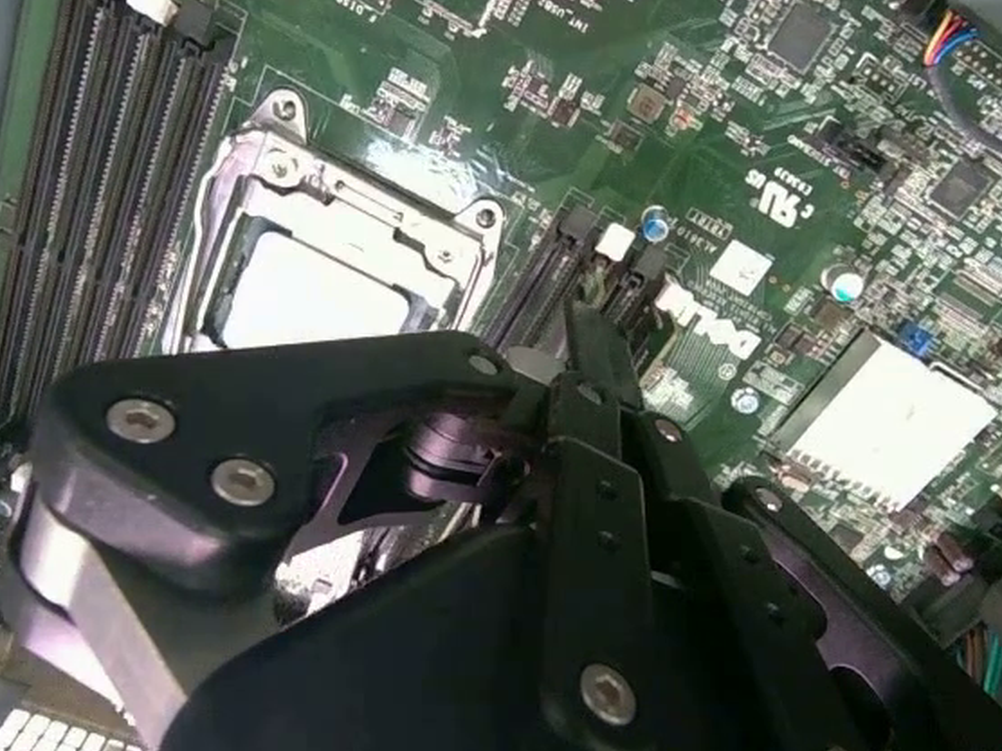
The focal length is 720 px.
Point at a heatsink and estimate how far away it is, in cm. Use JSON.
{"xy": [880, 415], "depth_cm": 20.4}
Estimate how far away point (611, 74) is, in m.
0.17
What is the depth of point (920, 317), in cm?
19.9
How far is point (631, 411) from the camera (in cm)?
13.5
